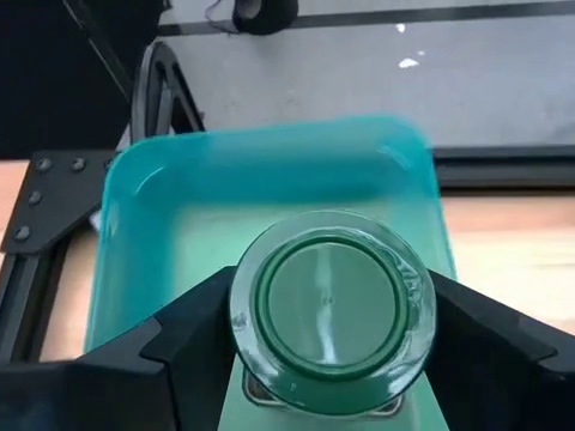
Q1. What's the additional depth of the point at (453, 110) compared with the green-lidded jar seen at (332, 314)? Report lengths in cm. Answer in a sentence.
A1. The additional distance from the camera to the point at (453, 110), beyond the green-lidded jar seen at (332, 314), is 115.2cm.

Q2. From where the camera stands, is the lid seen at (243, 322) or the point at (109, 97) closer? Answer in a sentence.
A2. Measured from the camera, the closer of the lid seen at (243, 322) and the point at (109, 97) is the lid seen at (243, 322).

Q3. Report the depth value at the point at (186, 380). Report lengths in cm. Tell me briefly.
A3. The camera depth at the point at (186, 380) is 6.6cm.

Q4. What depth would a depth sensor at the camera report for the point at (398, 26)? Report lengths in cm. Tell me briefly.
A4. The point at (398, 26) appears at a camera distance of 140.3cm.

Q5. Need depth of the point at (561, 187) from the camera. Report lengths in cm. Tell me briefly.
A5. From the lens, the point at (561, 187) is about 19.5cm away.

Q6. Depth estimate for the point at (435, 211), please. Report lengths in cm. Answer in a sentence.
A6. Looking through the camera, the point at (435, 211) is about 13.7cm away.

Q7. What's the depth of the point at (35, 359) in this frame? Report lengths in cm. Answer in a sentence.
A7. In this image, the depth of the point at (35, 359) is roughly 18.5cm.

